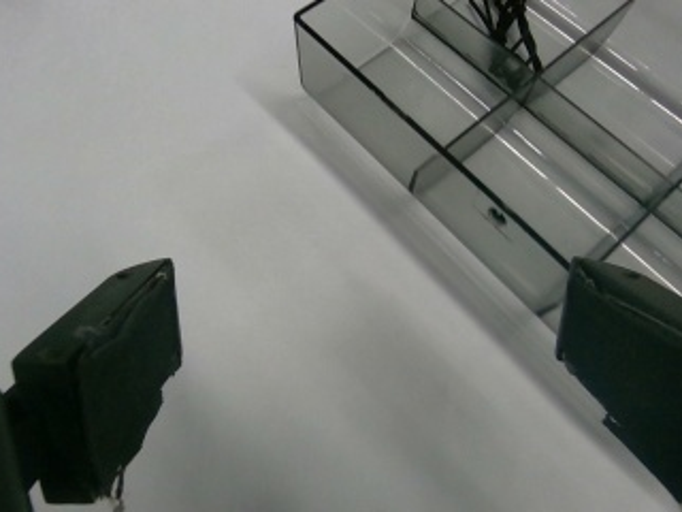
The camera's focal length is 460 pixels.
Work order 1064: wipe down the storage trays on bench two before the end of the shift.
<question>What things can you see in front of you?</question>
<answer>A clear divided box, some thin black strands, a white surface and two dark gripper fingers.</answer>
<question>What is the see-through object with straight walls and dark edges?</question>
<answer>It is a clear plastic box divided into compartments.</answer>
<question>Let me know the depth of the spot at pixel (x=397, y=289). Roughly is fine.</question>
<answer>16 cm</answer>
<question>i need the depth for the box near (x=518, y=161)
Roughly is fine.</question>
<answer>18 cm</answer>
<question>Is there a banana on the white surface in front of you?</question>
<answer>No, there isn't.</answer>
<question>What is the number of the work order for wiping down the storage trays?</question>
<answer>The work order number is 1064.</answer>
